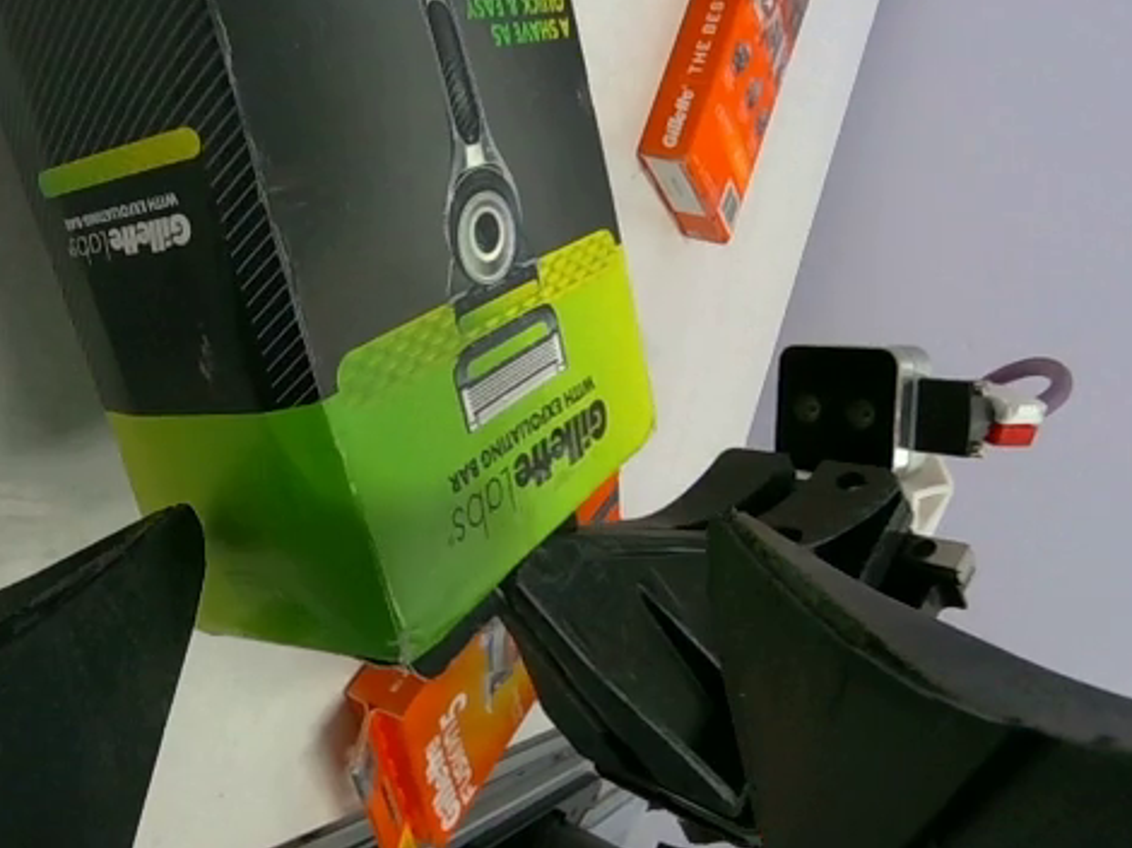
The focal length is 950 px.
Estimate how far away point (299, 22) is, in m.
0.129
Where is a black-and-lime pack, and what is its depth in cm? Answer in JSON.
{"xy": [283, 49], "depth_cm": 12.7}
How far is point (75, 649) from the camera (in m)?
0.103
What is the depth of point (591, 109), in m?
0.192
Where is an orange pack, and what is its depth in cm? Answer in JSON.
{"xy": [716, 102], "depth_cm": 43.0}
